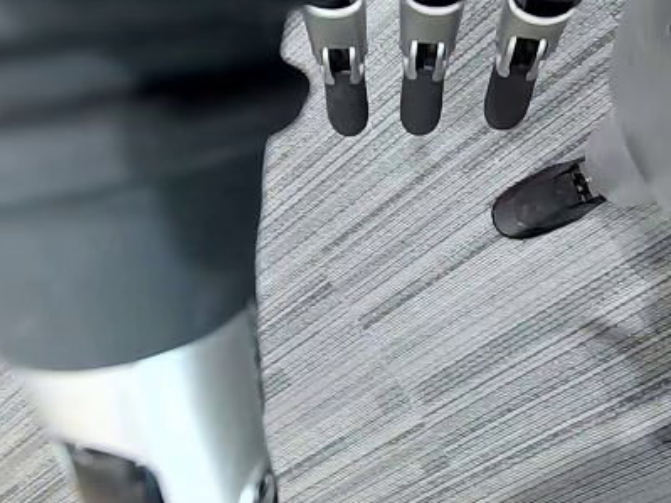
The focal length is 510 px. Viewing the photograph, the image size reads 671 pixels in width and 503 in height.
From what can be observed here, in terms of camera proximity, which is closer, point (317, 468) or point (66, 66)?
point (66, 66)

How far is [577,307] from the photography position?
1.736ft

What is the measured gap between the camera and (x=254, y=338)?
7.5 cm

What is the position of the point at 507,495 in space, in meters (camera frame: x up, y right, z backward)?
(-0.283, 0.199, -0.573)

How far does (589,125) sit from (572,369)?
264 mm

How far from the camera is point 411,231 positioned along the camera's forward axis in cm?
59.1

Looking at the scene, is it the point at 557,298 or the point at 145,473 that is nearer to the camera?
the point at 145,473

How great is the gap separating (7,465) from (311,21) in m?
0.976

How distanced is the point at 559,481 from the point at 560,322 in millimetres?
181

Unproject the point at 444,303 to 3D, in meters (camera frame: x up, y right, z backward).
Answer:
(-0.061, 0.128, -0.584)

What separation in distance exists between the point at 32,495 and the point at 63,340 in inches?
38.76

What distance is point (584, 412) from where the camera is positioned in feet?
1.754

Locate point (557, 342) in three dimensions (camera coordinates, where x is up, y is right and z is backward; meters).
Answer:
(-0.101, 0.245, -0.540)

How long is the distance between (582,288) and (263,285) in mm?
388

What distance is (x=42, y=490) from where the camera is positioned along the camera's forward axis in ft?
2.772

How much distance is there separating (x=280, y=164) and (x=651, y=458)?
53.9 centimetres

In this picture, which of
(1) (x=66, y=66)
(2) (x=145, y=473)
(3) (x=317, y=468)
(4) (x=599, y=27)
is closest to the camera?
(1) (x=66, y=66)

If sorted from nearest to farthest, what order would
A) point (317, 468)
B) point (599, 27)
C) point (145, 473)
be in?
point (145, 473) < point (599, 27) < point (317, 468)

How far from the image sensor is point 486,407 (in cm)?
57.5

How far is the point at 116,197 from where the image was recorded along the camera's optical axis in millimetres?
54

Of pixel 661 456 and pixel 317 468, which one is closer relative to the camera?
pixel 661 456

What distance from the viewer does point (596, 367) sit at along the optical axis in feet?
1.728

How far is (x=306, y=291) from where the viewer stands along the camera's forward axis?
649 mm
